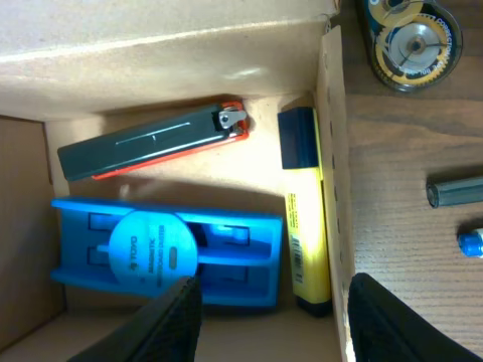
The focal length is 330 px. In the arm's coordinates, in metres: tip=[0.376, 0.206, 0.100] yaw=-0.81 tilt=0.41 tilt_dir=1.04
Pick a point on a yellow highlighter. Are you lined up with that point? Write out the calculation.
Yellow highlighter: pixel (297, 120)
Going straight down, the gripper lands at: (292, 235)
Error right in the image ≈ 0.003 m
Error up in the image ≈ 0.064 m
Image right, in the arm's axes = (cos(yaw), sin(yaw)) = (cos(-0.81), sin(-0.81)) = (0.689, -0.724)
Image up, in the arm's axes = (-sin(yaw), cos(yaw)) = (0.724, 0.689)
Move = error right * image right + error up * image up = 0.003 * (0.689, -0.724) + 0.064 * (0.724, 0.689) = (0.048, 0.042) m
Target = tip + move = (0.376, 0.206) + (0.048, 0.042) = (0.424, 0.248) m
Length of the move = sqrt(0.048^2 + 0.042^2) = 0.064 m
Lined up (within 0.02 m)? 0.064 >= 0.02, so no
